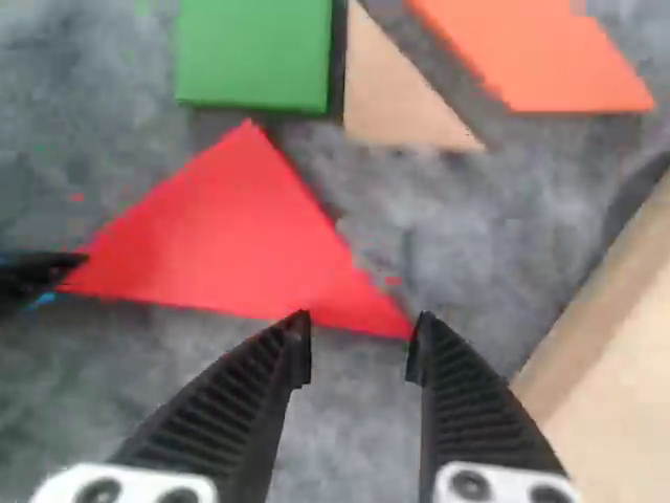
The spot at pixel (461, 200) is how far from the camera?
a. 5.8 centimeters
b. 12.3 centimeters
b.
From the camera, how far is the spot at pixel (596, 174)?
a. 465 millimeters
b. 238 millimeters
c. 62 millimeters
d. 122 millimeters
d.
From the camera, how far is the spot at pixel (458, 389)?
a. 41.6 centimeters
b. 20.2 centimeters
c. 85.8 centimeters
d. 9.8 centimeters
d.
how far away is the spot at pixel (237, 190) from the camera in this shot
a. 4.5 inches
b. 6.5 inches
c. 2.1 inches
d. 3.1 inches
a.
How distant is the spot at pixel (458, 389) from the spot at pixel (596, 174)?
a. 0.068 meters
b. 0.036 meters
a.
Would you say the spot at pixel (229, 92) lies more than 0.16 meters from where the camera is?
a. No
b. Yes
a.
